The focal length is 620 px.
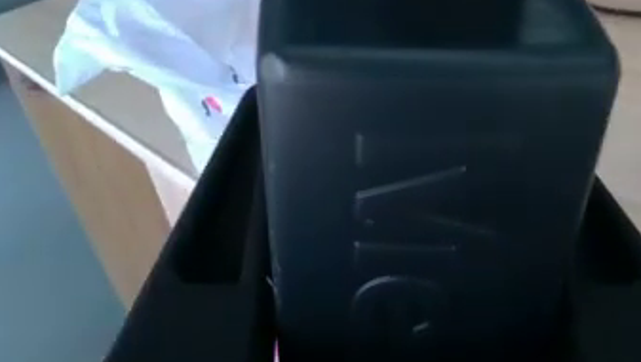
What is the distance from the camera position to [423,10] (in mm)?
63

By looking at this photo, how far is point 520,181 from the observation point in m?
0.07

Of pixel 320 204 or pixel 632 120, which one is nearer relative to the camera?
pixel 320 204

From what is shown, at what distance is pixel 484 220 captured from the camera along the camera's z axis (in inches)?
2.68

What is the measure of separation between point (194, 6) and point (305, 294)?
402 millimetres

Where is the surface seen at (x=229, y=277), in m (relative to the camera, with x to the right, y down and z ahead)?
(-0.012, 0.012, 0.084)

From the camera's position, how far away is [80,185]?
1.33m

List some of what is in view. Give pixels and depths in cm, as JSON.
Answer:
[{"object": "black bottle", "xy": [421, 140], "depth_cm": 6.2}]

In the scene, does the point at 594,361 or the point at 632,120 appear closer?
the point at 594,361

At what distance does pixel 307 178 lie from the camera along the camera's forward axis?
6.6cm

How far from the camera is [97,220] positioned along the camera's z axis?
1.38m

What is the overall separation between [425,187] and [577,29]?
0.074 ft

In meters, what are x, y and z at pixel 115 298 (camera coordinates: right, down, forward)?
(-0.597, 0.336, 1.865)

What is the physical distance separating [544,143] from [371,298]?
2.8 cm

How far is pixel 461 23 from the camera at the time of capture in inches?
2.41

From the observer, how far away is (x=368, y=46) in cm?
5.9

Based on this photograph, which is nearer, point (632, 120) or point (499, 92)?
point (499, 92)

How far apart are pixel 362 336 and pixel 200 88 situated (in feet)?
0.90
